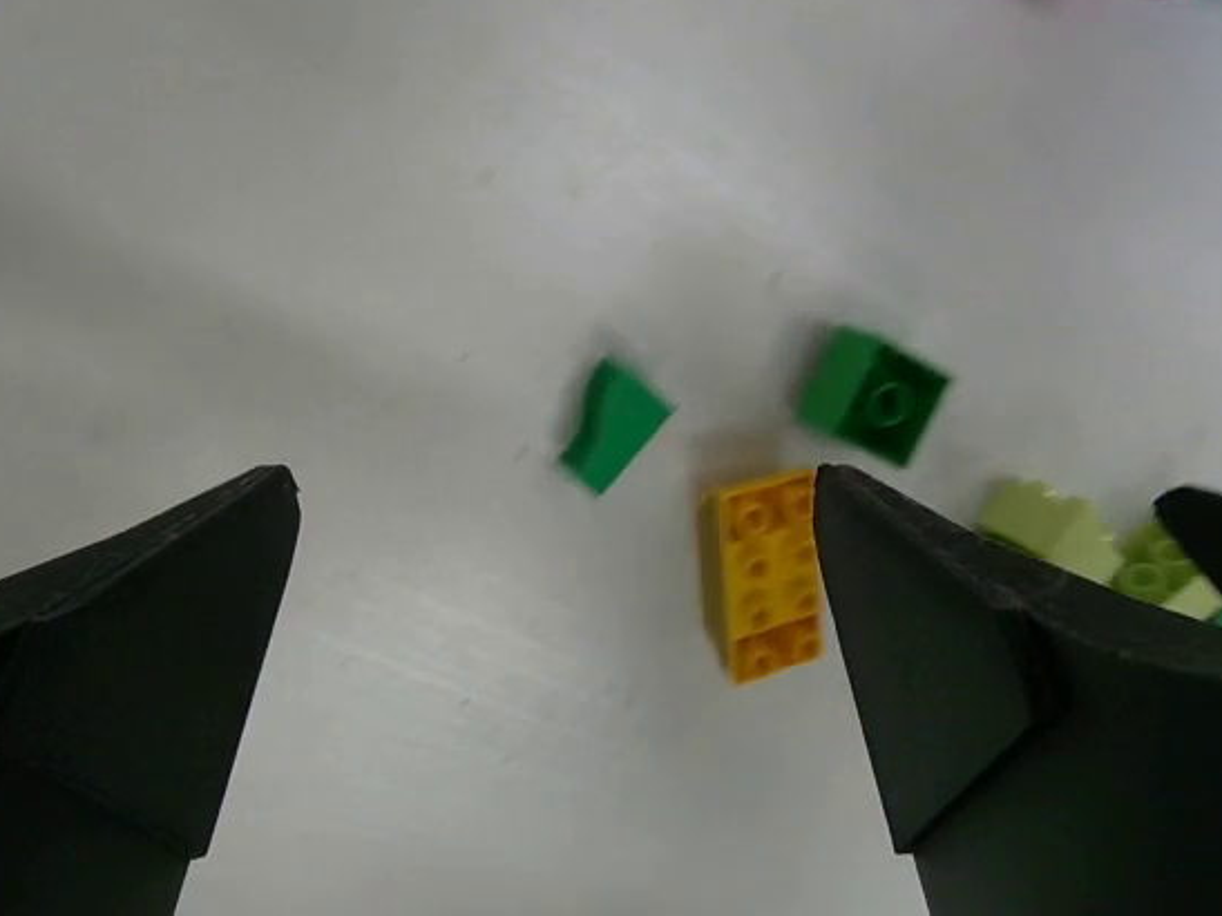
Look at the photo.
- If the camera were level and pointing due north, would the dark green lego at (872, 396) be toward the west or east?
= east
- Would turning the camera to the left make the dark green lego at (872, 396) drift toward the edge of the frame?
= yes
